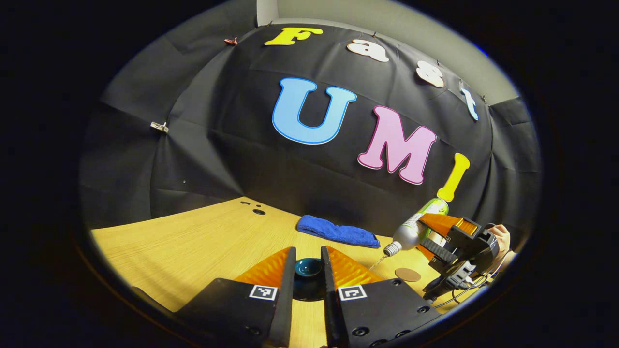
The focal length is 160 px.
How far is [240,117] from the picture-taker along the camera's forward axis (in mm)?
581

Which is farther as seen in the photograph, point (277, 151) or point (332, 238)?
point (277, 151)

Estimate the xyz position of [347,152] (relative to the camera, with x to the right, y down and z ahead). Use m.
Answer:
(0.156, -0.109, 0.602)

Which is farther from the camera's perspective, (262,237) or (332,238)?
(332,238)

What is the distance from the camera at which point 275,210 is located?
0.681 meters

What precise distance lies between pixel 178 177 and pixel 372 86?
99.8cm

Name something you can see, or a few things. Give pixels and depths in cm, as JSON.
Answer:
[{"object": "wooden table", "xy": [193, 241], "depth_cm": 21.9}]

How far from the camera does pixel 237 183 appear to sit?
676 millimetres

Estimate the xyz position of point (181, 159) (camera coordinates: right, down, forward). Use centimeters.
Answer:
(-55.1, -8.2, 48.3)

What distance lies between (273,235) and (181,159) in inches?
20.84

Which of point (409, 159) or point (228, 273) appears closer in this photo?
point (228, 273)

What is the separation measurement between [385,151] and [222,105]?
76.7 centimetres

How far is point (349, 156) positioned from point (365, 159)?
0.220ft

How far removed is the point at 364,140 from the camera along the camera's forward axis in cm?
59.0

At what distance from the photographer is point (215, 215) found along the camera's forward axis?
1.297 ft

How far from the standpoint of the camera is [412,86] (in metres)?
0.537

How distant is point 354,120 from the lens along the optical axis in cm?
58.3

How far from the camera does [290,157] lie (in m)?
0.624
